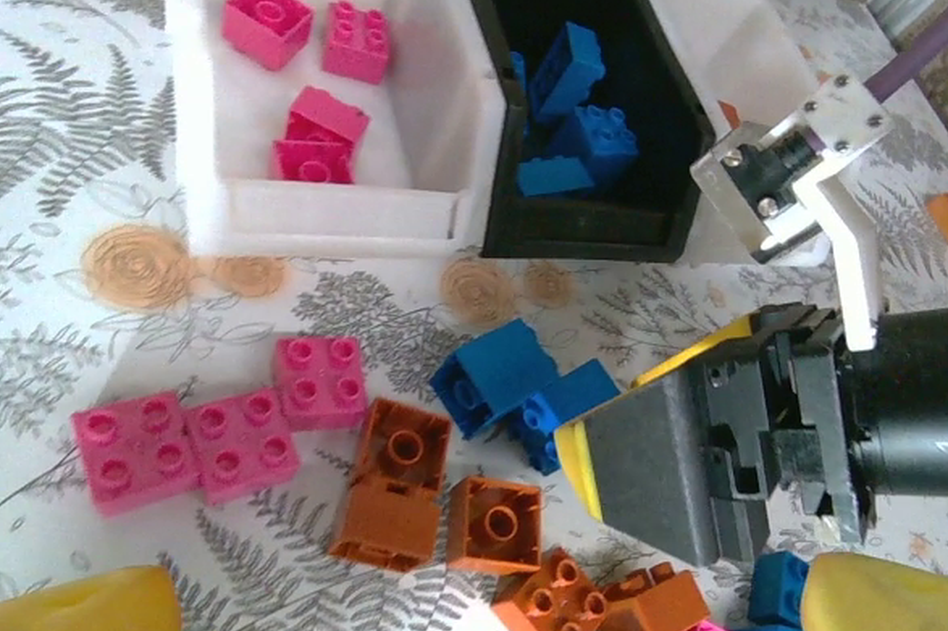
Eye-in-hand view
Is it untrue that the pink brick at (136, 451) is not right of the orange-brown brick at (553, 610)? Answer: No.
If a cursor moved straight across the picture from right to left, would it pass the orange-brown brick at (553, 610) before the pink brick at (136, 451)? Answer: Yes.
